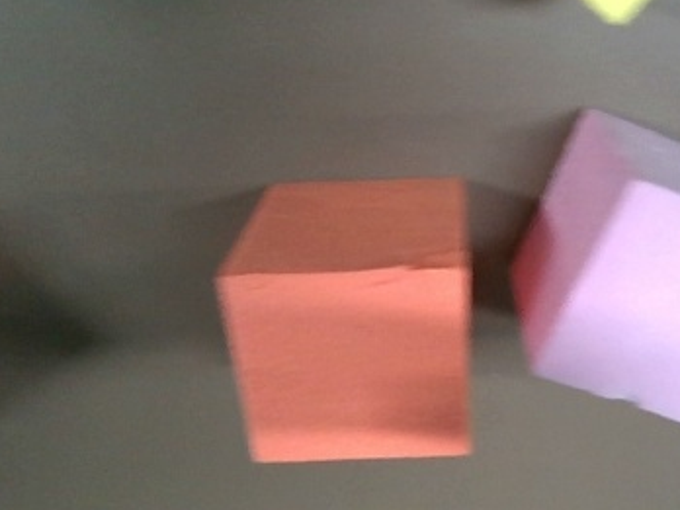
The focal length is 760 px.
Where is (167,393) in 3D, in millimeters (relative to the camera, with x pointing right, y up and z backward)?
(-61, -50, -283)

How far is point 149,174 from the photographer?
244 mm

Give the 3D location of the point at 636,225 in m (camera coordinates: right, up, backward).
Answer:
(0.069, 0.007, -0.168)

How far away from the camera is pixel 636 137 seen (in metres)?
0.202

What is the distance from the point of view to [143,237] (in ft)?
0.834

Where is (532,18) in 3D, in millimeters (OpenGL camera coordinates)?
(54, 66, -207)

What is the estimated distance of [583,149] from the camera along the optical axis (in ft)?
0.676

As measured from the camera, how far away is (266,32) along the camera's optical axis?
21.9 cm

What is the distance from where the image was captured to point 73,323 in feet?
0.898

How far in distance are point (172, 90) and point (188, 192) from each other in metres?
0.032

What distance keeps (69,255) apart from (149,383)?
0.179 feet

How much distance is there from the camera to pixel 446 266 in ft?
0.594

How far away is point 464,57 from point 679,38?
0.062 meters

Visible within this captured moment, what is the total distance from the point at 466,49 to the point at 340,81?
3.7 centimetres

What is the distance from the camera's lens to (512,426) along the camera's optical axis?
0.274m

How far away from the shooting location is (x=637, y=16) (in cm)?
20.3

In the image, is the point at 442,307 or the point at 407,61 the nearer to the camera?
the point at 442,307

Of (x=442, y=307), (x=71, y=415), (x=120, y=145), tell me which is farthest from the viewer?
(x=71, y=415)

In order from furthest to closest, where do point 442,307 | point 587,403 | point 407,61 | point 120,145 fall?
point 587,403
point 120,145
point 407,61
point 442,307

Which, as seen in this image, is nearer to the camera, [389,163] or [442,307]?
[442,307]

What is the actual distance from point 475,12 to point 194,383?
161mm

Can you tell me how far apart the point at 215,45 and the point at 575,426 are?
0.589 feet

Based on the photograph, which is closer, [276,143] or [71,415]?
[276,143]
